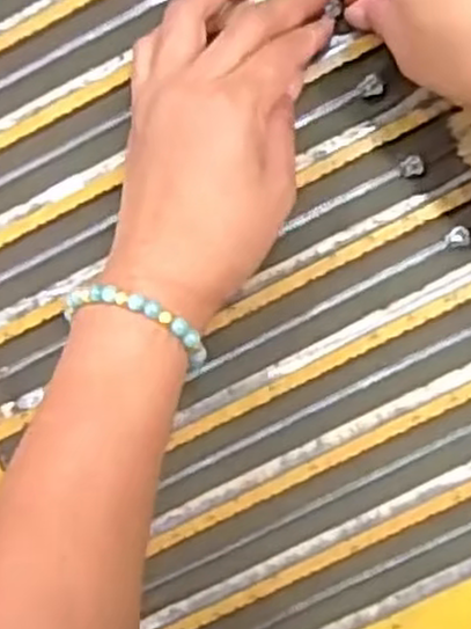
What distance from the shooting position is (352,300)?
406 mm

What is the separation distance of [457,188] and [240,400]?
14.0 centimetres

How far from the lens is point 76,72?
40.9 centimetres

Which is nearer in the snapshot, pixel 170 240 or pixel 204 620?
pixel 170 240

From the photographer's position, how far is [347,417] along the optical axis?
40.7cm

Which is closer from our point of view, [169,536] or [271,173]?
[271,173]

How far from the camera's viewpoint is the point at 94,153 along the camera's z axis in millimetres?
411

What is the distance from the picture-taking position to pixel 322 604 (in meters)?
0.411

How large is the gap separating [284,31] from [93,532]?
221mm

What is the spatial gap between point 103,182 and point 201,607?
20.8 cm

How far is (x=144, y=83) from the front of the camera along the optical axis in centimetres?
37.5

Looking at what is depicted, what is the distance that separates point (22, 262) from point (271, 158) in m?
0.134

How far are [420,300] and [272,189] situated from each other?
95 mm

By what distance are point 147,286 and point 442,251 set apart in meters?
0.143

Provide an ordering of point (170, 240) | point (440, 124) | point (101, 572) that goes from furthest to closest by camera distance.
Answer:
point (440, 124) > point (170, 240) > point (101, 572)

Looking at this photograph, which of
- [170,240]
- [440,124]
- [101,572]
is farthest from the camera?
[440,124]

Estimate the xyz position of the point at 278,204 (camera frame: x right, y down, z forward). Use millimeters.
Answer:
(18, -46, 363)

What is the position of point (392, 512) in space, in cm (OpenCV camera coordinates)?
(7.3, 9.2, 40.7)

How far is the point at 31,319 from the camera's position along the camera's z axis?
0.407 m

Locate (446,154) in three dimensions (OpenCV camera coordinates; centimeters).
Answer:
(9.7, -7.4, 40.2)

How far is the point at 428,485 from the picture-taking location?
0.406m

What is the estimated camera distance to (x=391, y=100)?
0.403 m

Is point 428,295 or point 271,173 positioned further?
point 428,295
